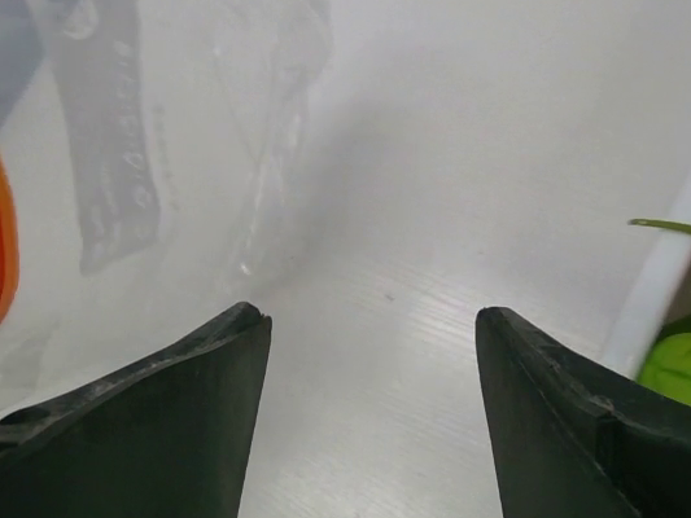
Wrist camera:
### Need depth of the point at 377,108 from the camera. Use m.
The camera is 0.469 meters from the point at 377,108.

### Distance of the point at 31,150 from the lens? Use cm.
61.1 centimeters or so.

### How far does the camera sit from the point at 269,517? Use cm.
It's about 40.7 centimeters away.

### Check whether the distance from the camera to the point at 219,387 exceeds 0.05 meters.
yes

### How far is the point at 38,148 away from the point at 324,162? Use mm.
They're about 339 millimeters apart.

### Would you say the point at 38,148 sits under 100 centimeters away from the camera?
yes

